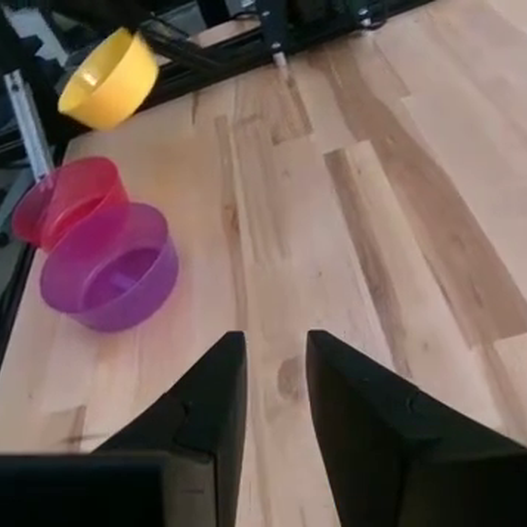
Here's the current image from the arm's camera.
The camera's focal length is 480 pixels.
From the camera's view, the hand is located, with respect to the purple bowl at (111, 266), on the right.
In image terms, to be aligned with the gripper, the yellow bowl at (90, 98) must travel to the right.
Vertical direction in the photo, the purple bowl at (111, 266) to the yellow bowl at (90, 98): up.
